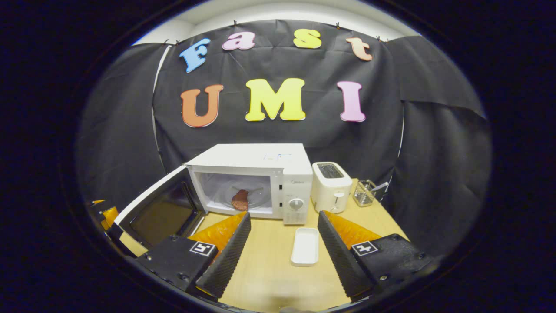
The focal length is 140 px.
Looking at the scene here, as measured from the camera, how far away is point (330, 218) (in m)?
0.120

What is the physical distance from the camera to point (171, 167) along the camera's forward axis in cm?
84.4

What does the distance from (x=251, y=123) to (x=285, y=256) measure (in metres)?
0.773

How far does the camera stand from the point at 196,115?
0.748 m

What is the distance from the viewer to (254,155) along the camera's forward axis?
489 millimetres

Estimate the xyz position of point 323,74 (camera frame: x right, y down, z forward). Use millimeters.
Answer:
(276, -614, 682)

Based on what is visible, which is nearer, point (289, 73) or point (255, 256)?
point (255, 256)

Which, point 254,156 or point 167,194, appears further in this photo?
point 254,156

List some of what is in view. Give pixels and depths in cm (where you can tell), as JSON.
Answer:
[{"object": "white microwave", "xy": [256, 165], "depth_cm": 40.0}, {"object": "wire basket", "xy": [365, 193]}, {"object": "white toaster", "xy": [331, 187], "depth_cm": 44.9}, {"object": "small white tray", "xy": [305, 246], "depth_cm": 34.0}]

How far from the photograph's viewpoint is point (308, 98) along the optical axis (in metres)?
0.745

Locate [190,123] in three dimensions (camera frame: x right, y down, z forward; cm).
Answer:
(-60.1, -27.9, 76.0)

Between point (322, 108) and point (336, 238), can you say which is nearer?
point (336, 238)

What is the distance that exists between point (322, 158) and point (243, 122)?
0.553 meters

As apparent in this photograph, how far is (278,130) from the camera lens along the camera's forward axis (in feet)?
2.656

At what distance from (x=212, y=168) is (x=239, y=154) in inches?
5.04

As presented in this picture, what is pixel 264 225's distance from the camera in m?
0.453

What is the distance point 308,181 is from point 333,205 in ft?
0.689

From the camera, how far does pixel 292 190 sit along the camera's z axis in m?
0.378
